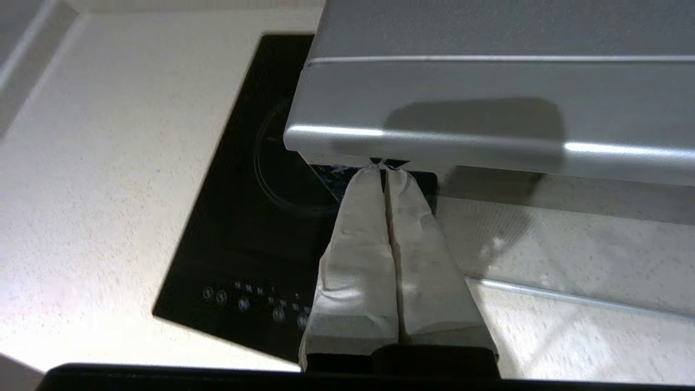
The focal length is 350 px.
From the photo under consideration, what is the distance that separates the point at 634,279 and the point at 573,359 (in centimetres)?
9.0

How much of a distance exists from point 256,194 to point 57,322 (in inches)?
12.39

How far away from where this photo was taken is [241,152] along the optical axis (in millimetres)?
471

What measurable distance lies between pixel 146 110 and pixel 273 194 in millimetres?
298

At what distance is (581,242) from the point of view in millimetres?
326

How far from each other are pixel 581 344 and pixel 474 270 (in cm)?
10.7

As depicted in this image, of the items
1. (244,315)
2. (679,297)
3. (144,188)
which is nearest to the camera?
(679,297)

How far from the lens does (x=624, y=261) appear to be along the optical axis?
0.313 metres

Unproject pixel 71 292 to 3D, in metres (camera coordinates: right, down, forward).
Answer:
(-0.373, 0.130, 0.464)

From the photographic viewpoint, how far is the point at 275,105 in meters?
0.484

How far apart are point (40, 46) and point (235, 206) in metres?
0.599

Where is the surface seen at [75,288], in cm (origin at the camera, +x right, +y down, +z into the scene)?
(-37.0, 12.4, 46.6)

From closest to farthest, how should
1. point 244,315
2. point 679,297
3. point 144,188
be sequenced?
1. point 679,297
2. point 244,315
3. point 144,188

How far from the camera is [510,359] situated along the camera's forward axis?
0.312 meters

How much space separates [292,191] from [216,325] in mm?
175

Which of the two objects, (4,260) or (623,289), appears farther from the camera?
(4,260)

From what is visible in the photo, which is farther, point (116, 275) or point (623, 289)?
point (116, 275)

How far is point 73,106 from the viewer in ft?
2.011

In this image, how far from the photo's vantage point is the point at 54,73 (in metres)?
0.666

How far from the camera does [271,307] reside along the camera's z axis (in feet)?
1.254

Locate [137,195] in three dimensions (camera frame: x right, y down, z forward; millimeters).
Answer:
(-304, -1, 497)

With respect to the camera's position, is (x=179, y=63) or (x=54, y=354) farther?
(x=179, y=63)

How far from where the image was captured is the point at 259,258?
0.407m
